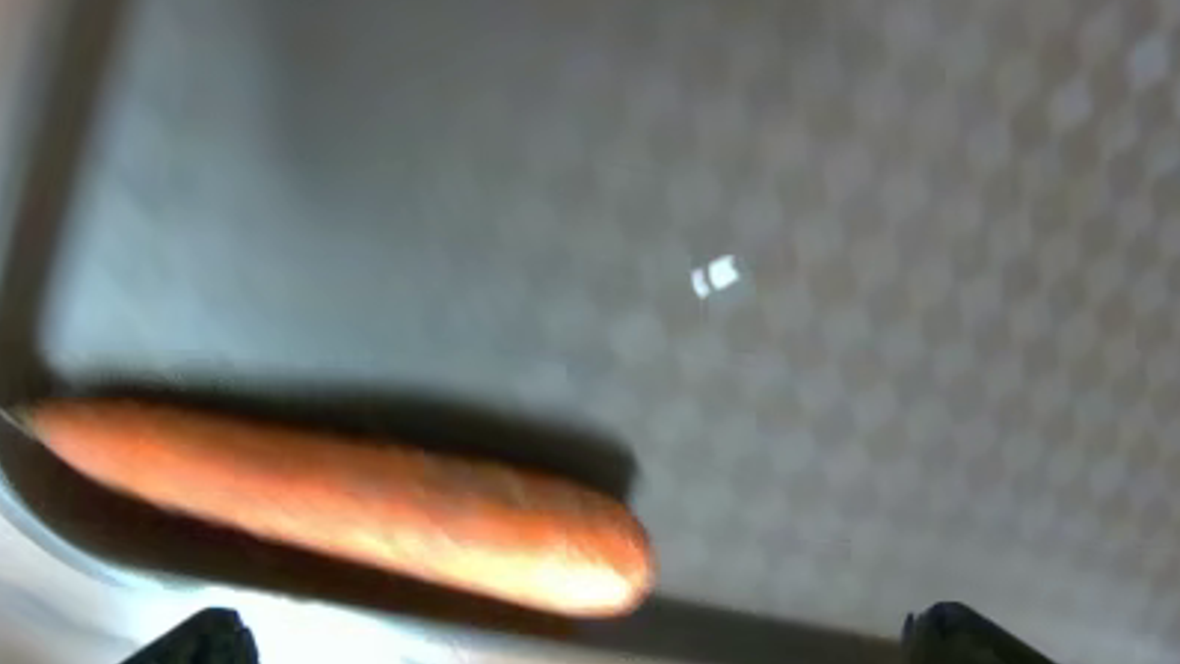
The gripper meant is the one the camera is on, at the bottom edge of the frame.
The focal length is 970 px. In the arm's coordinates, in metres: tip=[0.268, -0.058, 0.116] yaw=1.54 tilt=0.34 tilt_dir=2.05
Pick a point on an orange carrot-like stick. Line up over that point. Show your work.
Orange carrot-like stick: at (496, 532)
Spot straight below the gripper: (402, 311)
Gap right in the image: about 0.015 m
Gap up in the image: about -0.044 m
Image right, in the arm's axes = (cos(yaw), sin(yaw)) = (cos(1.54), sin(1.54)) = (0.031, 1.000)
Image up, in the arm's axes = (-sin(yaw), cos(yaw)) = (-1.000, 0.031)
Move = gap right * image right + gap up * image up = 0.015 * (0.031, 1.000) + (-0.044) * (-1.000, 0.031) = (0.044, 0.014) m
Goal = tip + move = (0.268, -0.058) + (0.044, 0.014) = (0.312, -0.044) m
Distance to move = sqrt(0.044^2 + 0.014^2) = 0.046 m
Lined up before moving (within 0.02 m)? 0.046 >= 0.02, so no
